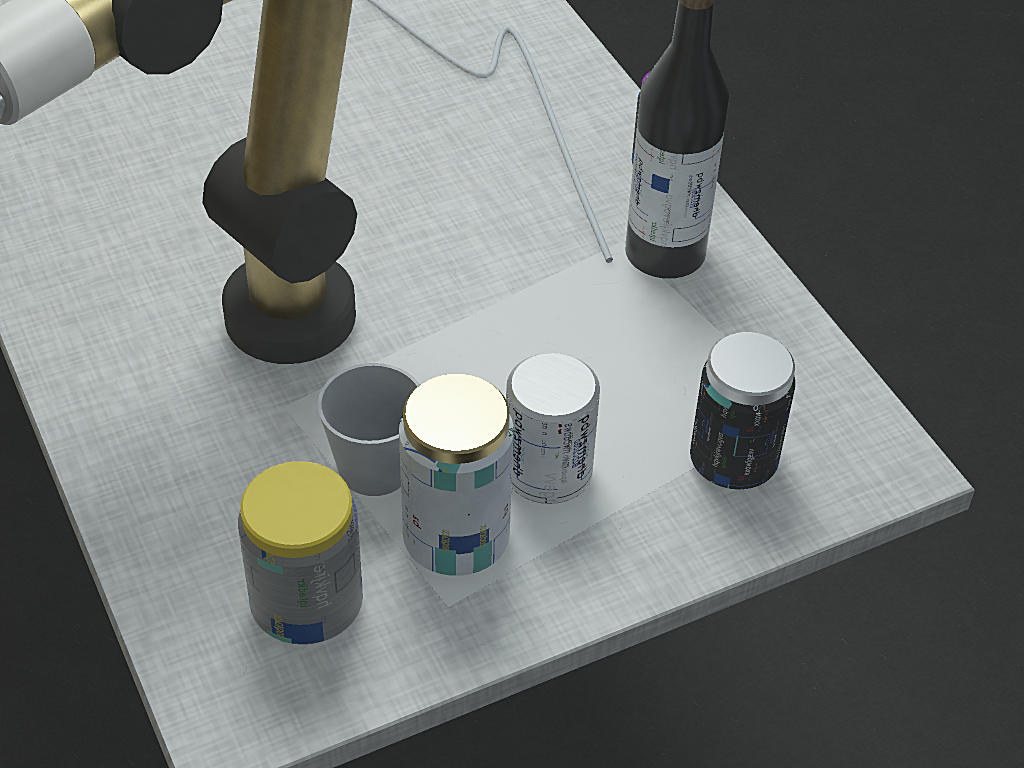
Please tell me the depth of the can located at x=552, y=426 as seen from the camera. Use meters. Number only.
1.37
Camera-wise, pixel x=779, y=593 or the cup located at x=366, y=417, which is closer?
cup located at x=366, y=417
How far are the jar located at x=301, y=552 and pixel x=410, y=258 from each other in meters? Number only.
0.45
